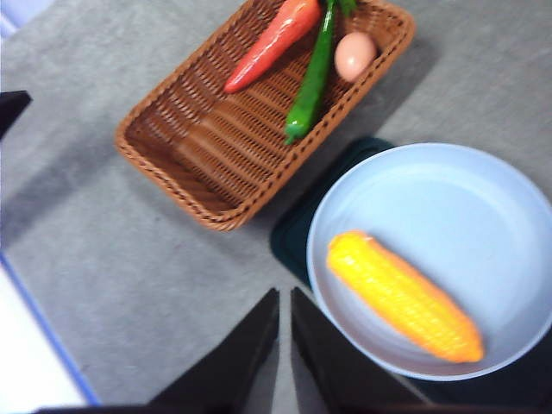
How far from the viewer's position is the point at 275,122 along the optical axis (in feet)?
1.413

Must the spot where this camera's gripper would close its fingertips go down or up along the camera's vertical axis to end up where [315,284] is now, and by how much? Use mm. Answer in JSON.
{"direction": "down", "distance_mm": 37}

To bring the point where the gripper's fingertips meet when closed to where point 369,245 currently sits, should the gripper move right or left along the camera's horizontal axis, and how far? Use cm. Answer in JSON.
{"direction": "right", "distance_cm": 6.9}

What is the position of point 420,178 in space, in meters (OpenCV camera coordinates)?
(0.130, -0.026, 0.368)

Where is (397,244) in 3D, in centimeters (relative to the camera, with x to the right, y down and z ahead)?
(10.3, 3.5, 35.2)

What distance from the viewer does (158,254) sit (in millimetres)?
410

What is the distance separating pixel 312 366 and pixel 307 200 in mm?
315

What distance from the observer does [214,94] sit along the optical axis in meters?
0.457

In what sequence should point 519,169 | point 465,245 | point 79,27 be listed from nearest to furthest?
point 465,245 < point 519,169 < point 79,27

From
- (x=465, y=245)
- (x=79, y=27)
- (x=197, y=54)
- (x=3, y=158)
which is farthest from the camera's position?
(x=79, y=27)

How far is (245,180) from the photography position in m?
0.409

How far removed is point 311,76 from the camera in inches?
16.02

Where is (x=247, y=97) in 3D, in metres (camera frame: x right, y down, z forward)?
(-0.042, -0.127, 0.456)

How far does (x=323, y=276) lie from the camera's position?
1.102 feet

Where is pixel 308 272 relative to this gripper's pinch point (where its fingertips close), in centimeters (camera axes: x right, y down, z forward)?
(2.3, 3.2, 23.6)

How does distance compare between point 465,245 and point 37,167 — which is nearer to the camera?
point 465,245

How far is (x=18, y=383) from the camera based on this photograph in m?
0.382

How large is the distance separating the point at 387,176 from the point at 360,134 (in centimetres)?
6.7

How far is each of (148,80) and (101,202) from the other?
0.182 metres

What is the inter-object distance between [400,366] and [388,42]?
0.313 meters

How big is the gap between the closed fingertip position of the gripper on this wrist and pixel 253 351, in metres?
0.042

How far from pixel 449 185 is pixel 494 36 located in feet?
0.647

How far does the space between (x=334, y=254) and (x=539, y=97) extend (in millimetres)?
267

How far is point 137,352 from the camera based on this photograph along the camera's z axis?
369mm

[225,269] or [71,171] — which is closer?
[225,269]

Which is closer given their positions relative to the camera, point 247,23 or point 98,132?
point 247,23

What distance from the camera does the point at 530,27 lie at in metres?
0.423
